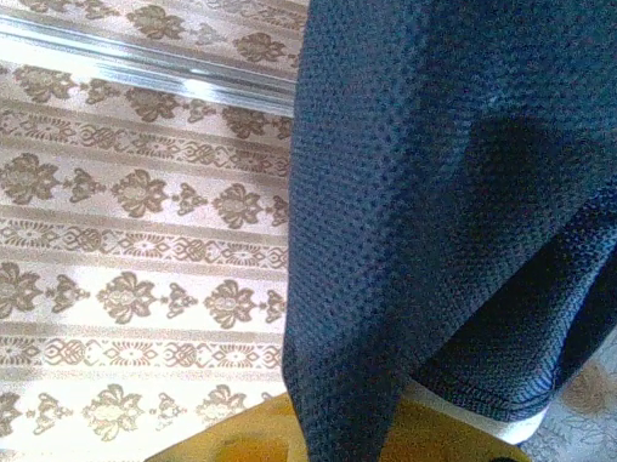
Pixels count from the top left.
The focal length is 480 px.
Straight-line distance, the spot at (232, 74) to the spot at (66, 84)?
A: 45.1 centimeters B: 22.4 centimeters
B

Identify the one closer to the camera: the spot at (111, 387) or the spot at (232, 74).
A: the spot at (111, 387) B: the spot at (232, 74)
A

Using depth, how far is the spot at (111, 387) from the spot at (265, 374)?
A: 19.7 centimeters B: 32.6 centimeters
A

